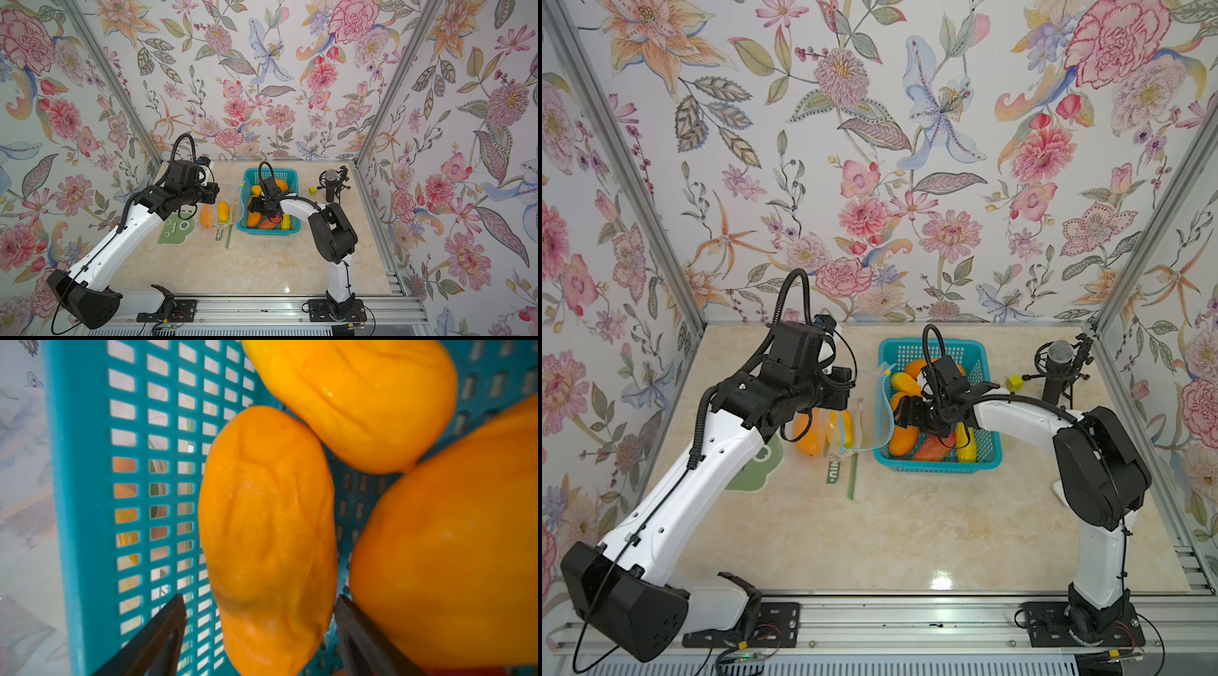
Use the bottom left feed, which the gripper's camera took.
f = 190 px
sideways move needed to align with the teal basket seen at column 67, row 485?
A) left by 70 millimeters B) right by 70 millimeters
A) left by 70 millimeters
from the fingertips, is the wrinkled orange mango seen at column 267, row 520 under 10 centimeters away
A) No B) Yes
B) Yes
